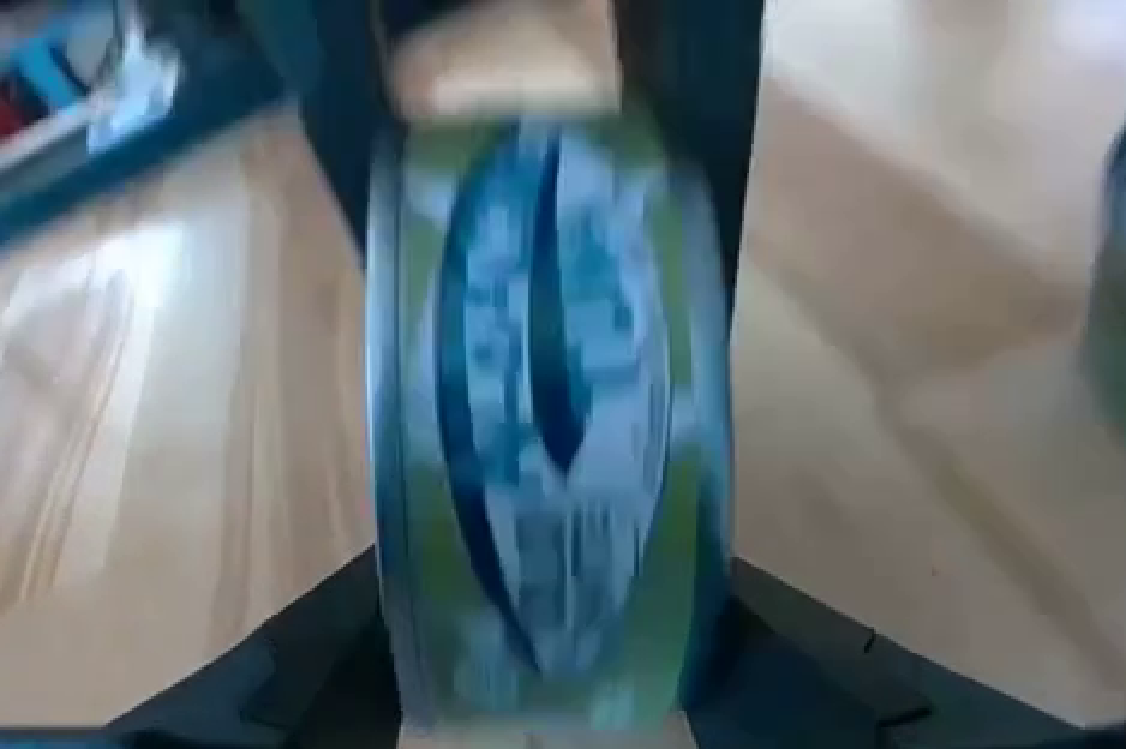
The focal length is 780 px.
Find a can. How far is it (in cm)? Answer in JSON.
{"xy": [548, 289], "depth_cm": 7.3}
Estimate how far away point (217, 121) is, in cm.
37.7
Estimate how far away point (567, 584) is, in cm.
7.4
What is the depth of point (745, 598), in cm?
8.3
